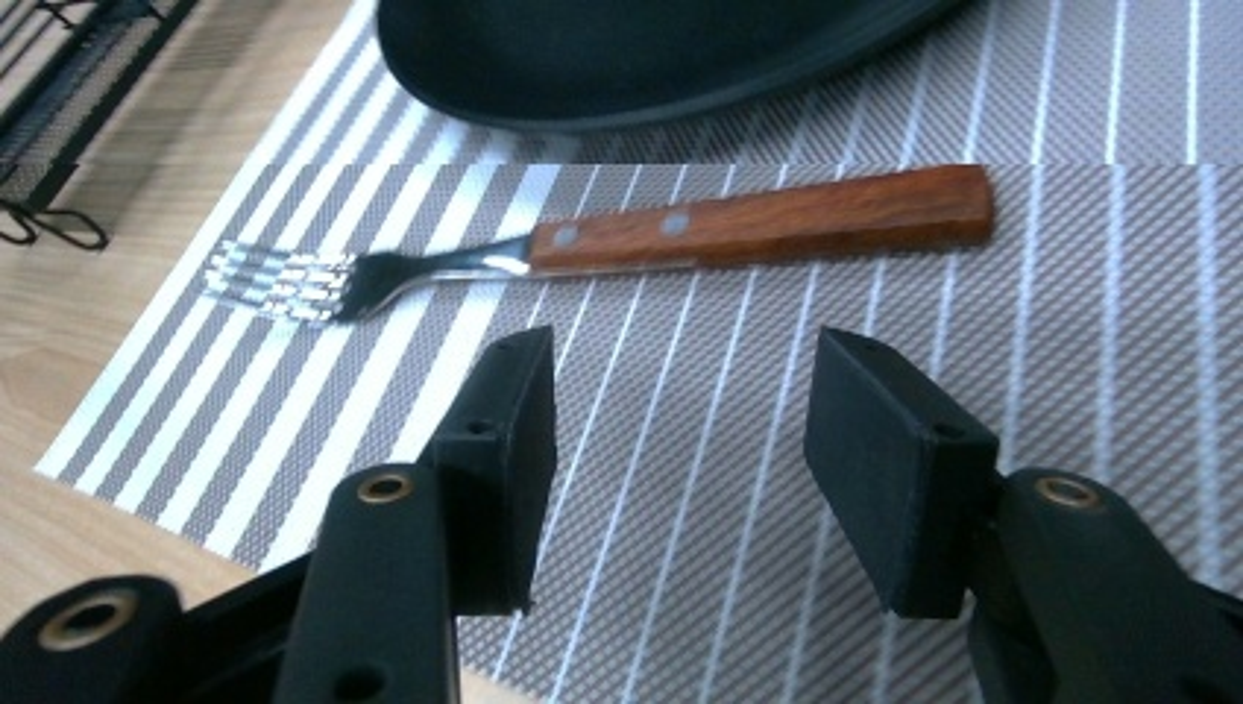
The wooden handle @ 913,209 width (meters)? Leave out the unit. 0.015
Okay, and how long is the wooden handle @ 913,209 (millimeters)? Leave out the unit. 103
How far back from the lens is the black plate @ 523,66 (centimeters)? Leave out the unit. 20.3
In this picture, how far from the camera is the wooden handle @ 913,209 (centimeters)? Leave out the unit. 13.0
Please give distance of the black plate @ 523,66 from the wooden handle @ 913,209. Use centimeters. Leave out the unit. 13.2
